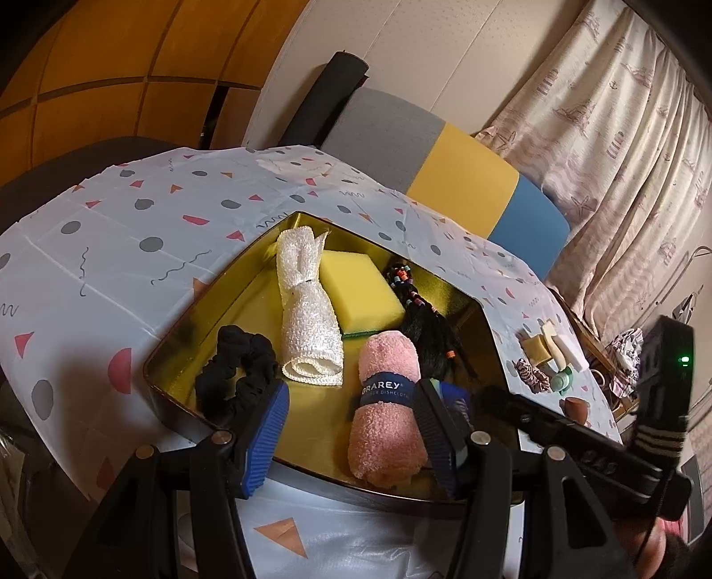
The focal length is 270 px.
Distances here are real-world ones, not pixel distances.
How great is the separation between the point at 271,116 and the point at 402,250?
1205 millimetres

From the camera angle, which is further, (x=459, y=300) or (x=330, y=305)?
(x=459, y=300)

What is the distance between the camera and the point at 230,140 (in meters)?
1.064

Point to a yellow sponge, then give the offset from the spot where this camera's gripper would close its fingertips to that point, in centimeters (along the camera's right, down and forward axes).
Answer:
[361,290], offset (1.2, -5.6, 14.8)

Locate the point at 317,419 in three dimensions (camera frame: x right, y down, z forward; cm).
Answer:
(-2.4, 8.3, 19.8)

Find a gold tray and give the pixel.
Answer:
(311, 427)

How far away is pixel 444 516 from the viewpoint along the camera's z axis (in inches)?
6.28

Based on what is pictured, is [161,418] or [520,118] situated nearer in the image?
[161,418]

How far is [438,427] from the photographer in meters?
0.084

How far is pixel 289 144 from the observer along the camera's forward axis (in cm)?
100.8

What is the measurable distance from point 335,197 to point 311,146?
63.4 cm

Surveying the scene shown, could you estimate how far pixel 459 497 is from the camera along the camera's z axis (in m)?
0.062

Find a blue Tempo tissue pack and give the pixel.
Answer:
[454,400]

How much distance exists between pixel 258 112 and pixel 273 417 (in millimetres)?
1554

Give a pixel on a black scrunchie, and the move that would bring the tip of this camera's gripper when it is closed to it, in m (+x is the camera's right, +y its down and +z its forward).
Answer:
(236, 374), offset (-0.082, 0.011, 0.053)

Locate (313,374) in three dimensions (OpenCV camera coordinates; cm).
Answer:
(-2.8, 4.9, 20.9)

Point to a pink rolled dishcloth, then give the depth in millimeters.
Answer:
(387, 400), 190 millimeters

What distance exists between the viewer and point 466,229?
100.5 centimetres

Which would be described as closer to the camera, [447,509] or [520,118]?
[447,509]

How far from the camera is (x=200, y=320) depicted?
0.176 meters

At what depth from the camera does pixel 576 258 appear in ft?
3.408

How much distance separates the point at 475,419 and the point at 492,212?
0.983 m

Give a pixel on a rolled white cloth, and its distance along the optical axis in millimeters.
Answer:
(306, 320), 207 millimeters
